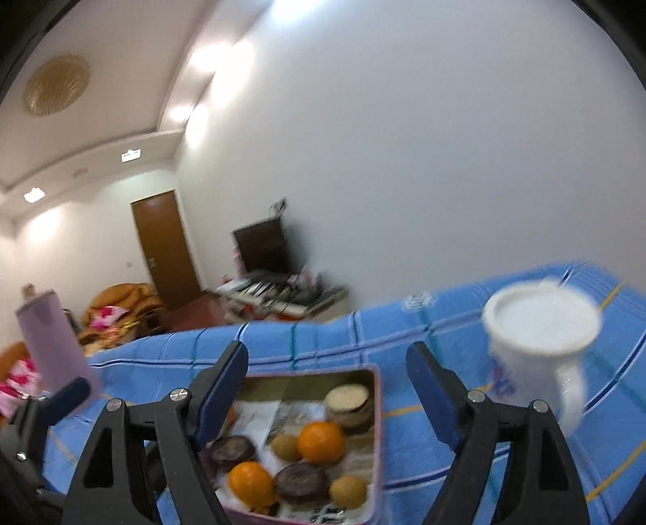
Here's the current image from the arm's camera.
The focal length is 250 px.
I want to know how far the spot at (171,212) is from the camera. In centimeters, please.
approx. 377.1 cm
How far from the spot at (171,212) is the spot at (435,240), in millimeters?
approx. 4384 mm
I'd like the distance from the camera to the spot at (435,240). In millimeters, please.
approx. 1099 mm
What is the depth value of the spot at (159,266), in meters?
approx. 3.665 m
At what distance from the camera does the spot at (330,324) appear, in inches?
approx. 11.4 in
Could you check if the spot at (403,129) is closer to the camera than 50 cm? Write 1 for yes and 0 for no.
0
